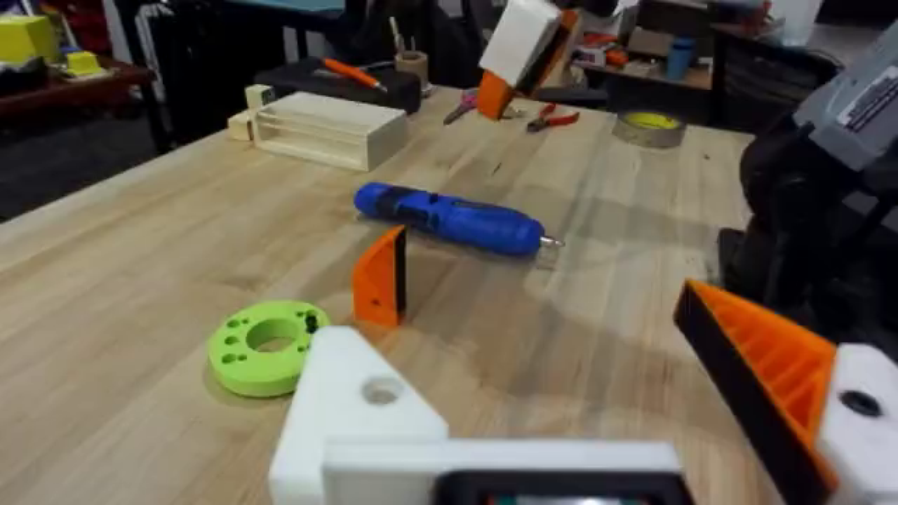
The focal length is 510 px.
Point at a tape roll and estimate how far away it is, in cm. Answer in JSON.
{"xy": [647, 128], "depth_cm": 78.5}
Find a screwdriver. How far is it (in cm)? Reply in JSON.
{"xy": [487, 226], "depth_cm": 49.6}
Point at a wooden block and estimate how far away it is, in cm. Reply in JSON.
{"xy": [329, 131], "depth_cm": 67.9}
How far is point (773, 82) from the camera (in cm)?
126.6
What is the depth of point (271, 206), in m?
0.58
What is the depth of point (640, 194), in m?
0.65
